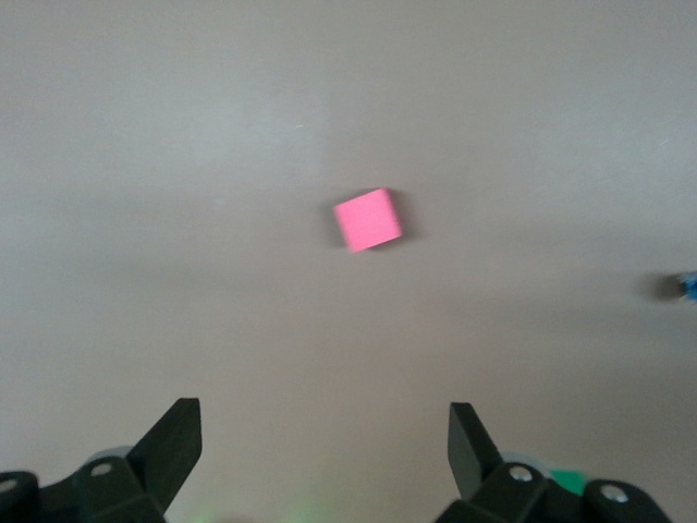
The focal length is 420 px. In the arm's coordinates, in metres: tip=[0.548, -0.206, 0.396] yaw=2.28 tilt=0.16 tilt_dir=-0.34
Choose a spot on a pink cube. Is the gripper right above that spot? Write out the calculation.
Pink cube: at (366, 218)
Going straight down, the gripper lands at: (385, 263)
Error right in the picture ≈ -0.018 m
Error up in the picture ≈ 0.062 m
Picture right, in the arm's axes = (cos(yaw), sin(yaw)) = (cos(2.28), sin(2.28)) = (-0.651, 0.759)
Picture up, in the arm's axes = (-sin(yaw), cos(yaw)) = (-0.759, -0.651)
Move = error right × picture right + error up × picture up = -0.018 × (-0.651, 0.759) + 0.062 × (-0.759, -0.651) = (-0.035, -0.054) m
New position = tip + move = (0.548, -0.206) + (-0.035, -0.054) = (0.513, -0.260) m
Distance to move = √((-0.035)² + (-0.054)²) = 0.064 m
Lined up (within 0.02 m)? 0.064 ≥ 0.02, so no
